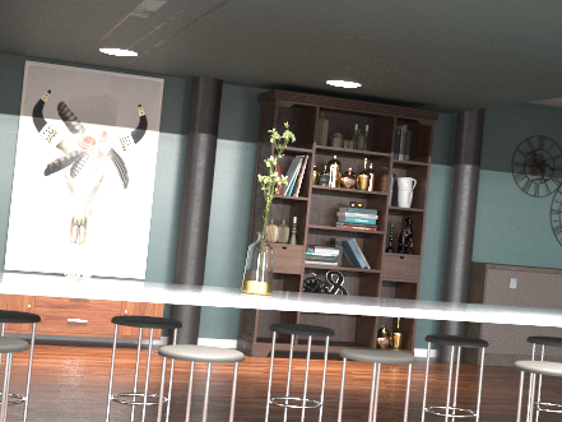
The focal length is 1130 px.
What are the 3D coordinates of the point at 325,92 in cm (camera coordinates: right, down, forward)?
(35, -91, 871)

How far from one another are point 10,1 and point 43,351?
2.69 meters

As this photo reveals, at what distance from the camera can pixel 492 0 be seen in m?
4.71

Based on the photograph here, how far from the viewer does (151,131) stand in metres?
8.63

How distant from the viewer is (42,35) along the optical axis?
718 centimetres

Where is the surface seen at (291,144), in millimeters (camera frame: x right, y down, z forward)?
(84, -521, 8898)

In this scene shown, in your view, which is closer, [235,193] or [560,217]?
[235,193]

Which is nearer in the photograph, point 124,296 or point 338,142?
point 124,296

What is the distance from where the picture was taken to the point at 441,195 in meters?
9.35

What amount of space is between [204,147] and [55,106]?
1.11m

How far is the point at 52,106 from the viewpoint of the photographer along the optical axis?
842 centimetres

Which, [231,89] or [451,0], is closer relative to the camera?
[451,0]

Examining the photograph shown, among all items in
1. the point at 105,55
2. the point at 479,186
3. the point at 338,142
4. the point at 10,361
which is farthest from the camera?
the point at 479,186

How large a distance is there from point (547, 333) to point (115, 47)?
168 inches

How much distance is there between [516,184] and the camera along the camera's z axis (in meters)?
9.55

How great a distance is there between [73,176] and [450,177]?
3064 millimetres

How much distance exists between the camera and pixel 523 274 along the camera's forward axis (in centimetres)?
913

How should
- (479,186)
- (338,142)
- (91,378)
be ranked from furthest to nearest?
(479,186)
(338,142)
(91,378)

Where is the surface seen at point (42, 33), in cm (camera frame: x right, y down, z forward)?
(-146, -109, 713)

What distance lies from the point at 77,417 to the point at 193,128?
3.43 m

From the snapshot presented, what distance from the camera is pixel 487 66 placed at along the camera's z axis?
656cm

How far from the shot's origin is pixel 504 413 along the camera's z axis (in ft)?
21.8

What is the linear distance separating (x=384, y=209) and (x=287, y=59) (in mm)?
2003
